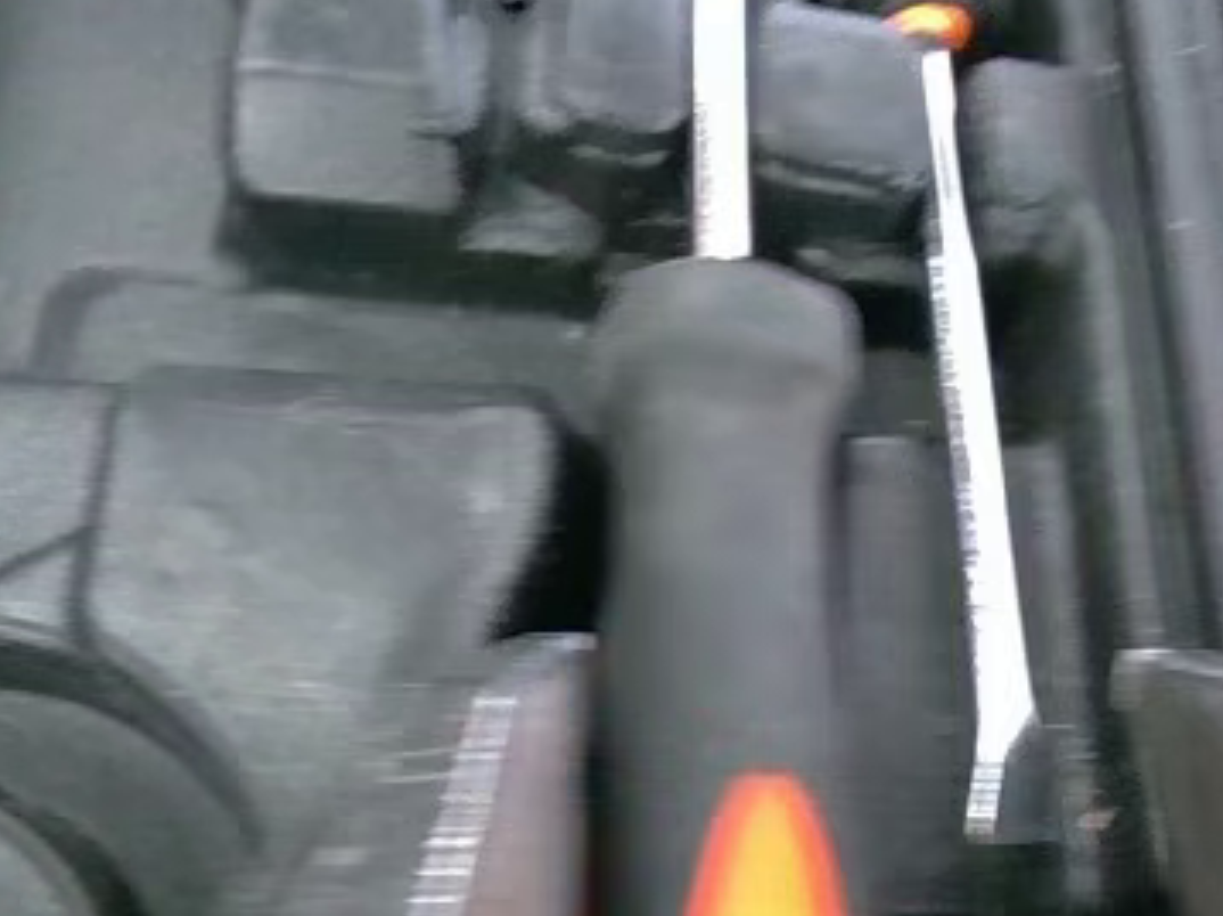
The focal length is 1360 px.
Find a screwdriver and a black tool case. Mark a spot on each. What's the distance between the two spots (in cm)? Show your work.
Screwdriver: pixel (729, 360), depth ≈ 11.2 cm
Black tool case: pixel (175, 193), depth ≈ 12.9 cm
Gap across the image ≈ 5.7 cm
Depth gap = 12.9 - 11.2 = 1.7 cm
Distance = sqrt(gap across the image^2 + depth gap^2) = sqrt(5.7^2 + 1.7^2) = 5.9 cm
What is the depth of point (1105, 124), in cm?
13.0
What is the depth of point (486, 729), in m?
0.090
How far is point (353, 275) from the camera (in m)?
0.125
